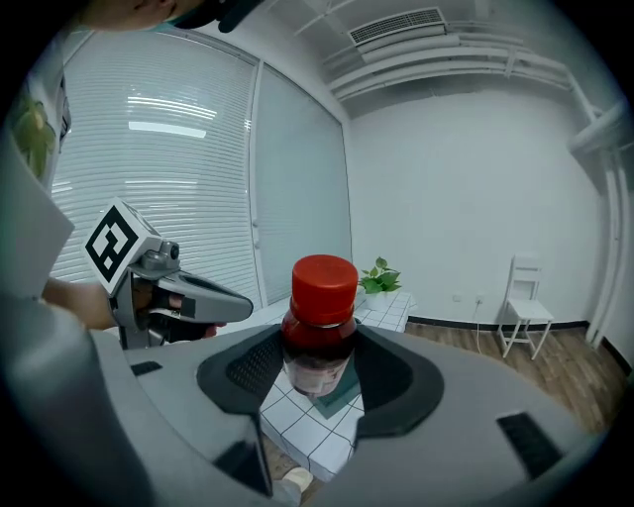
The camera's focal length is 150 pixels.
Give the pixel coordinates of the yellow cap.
No yellow cap in this image
Which one's further back, pixel <415, 275> or pixel <373, 344>?
pixel <415, 275>
Measure the straight-line distance from pixel <374, 344> to pixel <305, 127>. Measure in cm.
139.8
At which pixel can you see the red cap, and how far away, in cm?
<322, 277>, 7.5 cm
